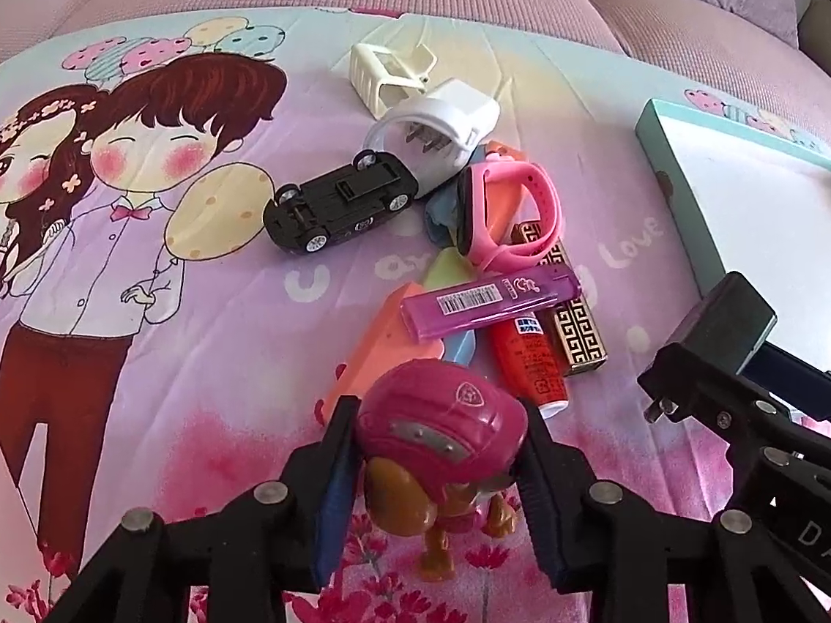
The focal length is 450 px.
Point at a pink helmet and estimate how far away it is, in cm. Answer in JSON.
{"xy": [432, 416], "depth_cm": 8.9}
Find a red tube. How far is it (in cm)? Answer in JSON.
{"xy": [526, 360], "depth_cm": 18.1}
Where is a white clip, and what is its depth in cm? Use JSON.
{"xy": [383, 76], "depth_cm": 24.5}
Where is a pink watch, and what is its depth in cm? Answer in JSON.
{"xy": [489, 258], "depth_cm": 19.0}
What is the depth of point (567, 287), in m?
0.194
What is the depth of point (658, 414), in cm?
15.8
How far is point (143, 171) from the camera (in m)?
0.222
